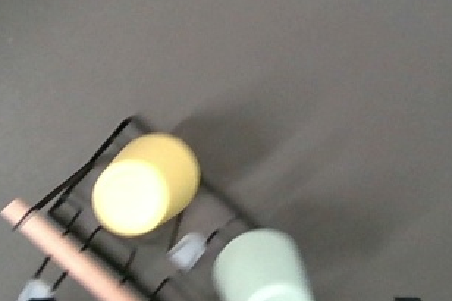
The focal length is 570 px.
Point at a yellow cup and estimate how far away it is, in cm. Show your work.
Pixel: (148, 182)
Opposite edges: (118, 154), (172, 216)
Apparent size = sqrt((172 - 118)^2 + (216 - 154)^2) = 82 px
Actual size ≈ 6.2 cm
Depth = focal length * actual size / apparent size = 570 * 6.2 / 82 = 43.1 cm
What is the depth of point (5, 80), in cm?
56.5
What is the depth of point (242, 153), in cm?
57.7
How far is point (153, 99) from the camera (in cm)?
56.9
